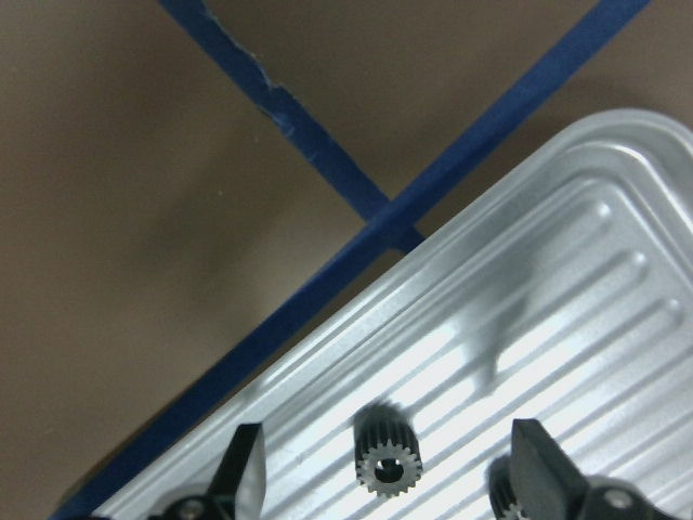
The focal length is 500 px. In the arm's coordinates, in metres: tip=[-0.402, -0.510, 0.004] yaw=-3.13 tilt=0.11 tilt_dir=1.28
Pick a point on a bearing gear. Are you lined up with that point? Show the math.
Bearing gear: at (387, 460)
Where the gripper would land: (386, 444)
Offset right in the picture: about 0.000 m
Offset up in the picture: about -0.006 m
Picture right, in the arm's axes = (cos(yaw), sin(yaw)) = (cos(-3.13), sin(-3.13)) = (-1.000, -0.012)
Picture up, in the arm's axes = (-sin(yaw), cos(yaw)) = (0.012, -1.000)
Move = offset right * picture right + offset up * picture up = 0.000 * (-1.000, -0.012) + (-0.006) * (0.012, -1.000) = (0.000, 0.006) m
Goal = tip + move = (-0.402, -0.510) + (0.000, 0.006) = (-0.402, -0.504) m
Length of the move = sqrt(0.000^2 + 0.006^2) = 0.006 m
Lined up (within 0.02 m)? 0.006 < 0.02, so yes
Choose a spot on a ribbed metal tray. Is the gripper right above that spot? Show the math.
Ribbed metal tray: at (563, 272)
Where the gripper would land: (386, 444)
Offset right in the picture: about 0.054 m
Offset up in the picture: about 0.055 m
Picture right, in the arm's axes = (cos(yaw), sin(yaw)) = (cos(-3.13), sin(-3.13)) = (-1.000, -0.012)
Picture up, in the arm's axes = (-sin(yaw), cos(yaw)) = (0.012, -1.000)
Move = offset right * picture right + offset up * picture up = 0.054 * (-1.000, -0.012) + 0.055 * (0.012, -1.000) = (-0.053, -0.056) m
Goal = tip + move = (-0.402, -0.510) + (-0.053, -0.056) = (-0.455, -0.566) m
Length of the move = sqrt((-0.053)^2 + (-0.056)^2) = 0.077 m
Lined up (within 0.02 m)? 0.077 >= 0.02, so no
